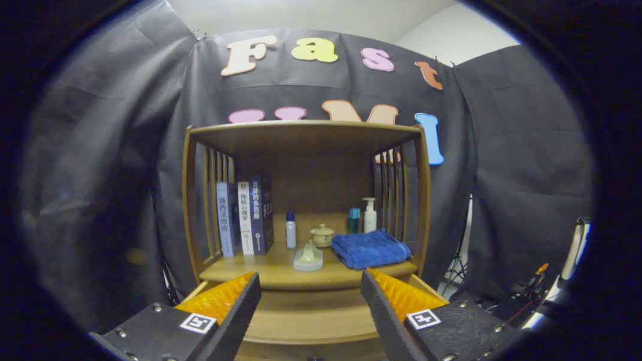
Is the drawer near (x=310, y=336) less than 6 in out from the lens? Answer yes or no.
no
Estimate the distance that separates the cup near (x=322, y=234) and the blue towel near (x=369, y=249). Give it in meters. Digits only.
0.196
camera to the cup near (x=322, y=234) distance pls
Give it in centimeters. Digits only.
59.3
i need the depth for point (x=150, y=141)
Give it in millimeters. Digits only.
548
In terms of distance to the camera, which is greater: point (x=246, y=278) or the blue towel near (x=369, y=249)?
blue towel near (x=369, y=249)
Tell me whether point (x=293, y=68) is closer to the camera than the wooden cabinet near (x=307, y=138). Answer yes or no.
no
